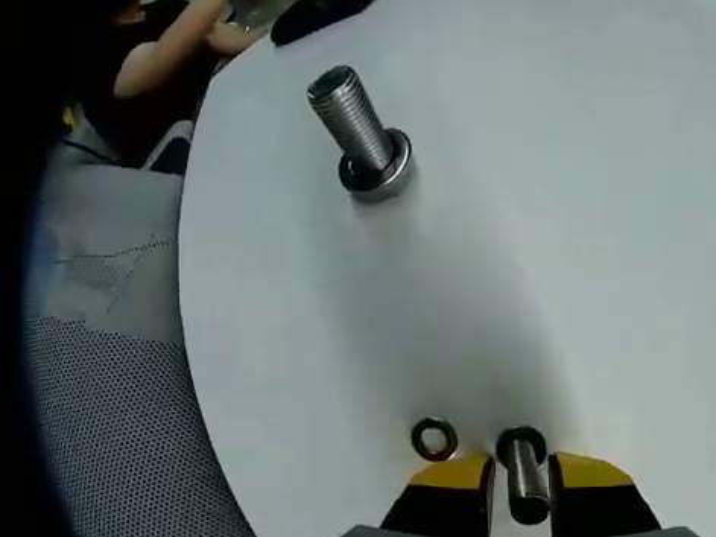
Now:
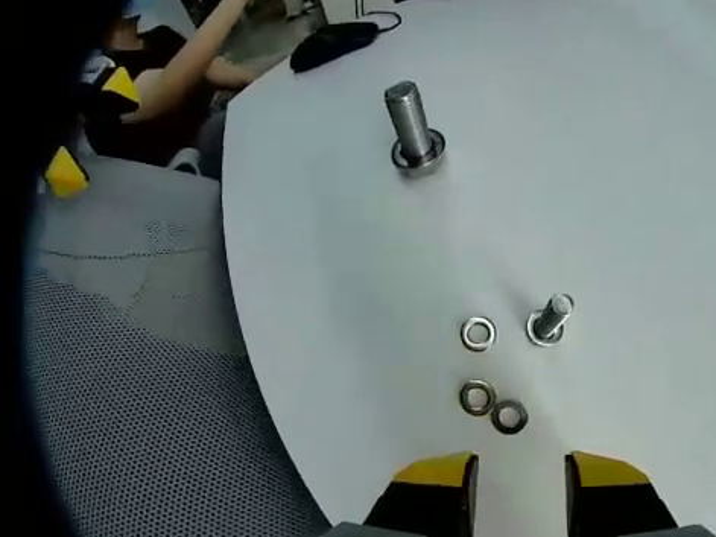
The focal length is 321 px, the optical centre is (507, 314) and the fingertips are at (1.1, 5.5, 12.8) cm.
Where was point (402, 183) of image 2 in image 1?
[355, 208]
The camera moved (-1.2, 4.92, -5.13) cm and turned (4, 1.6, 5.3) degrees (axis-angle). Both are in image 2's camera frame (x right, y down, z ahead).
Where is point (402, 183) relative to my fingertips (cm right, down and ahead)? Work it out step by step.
Same point in image 1: (355, 208)
Lens distortion: significant, but it mostly cancels in the depth
Corrected for the turn = (355, 208) rotated by (-4, -1.6, -5.3) degrees = (339, 246)
Parallax in x = 339 − 402 = -63 px
Pixels from centre = 339 − 507 = -168 px
Depth = (focal length × move right − pixels from centre × move ahead) / parallax = (321 × (-1.2) − (-168) × (-5.13)) / (-63) = (-385.2 − 861.84) / (-63) = -1247.04 / (-63) = 19.8 cm
Right of the camera ≈ -7.2 cm
Down from the camera ≈ -9.0 cm
Offset = (right, down, depth) − fingertips = (-7.2, -9.0, 19.8) − (1.1, 5.5, 12.8) = (-8.3, -14.5, 7.0) cm
Is that point where the fingertips would close? no
